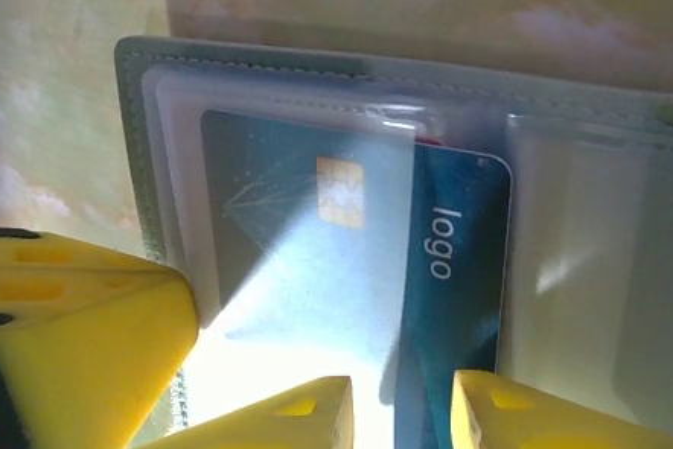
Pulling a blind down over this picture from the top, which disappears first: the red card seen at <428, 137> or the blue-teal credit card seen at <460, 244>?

The red card.

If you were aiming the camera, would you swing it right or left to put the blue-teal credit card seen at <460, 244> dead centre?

Right.

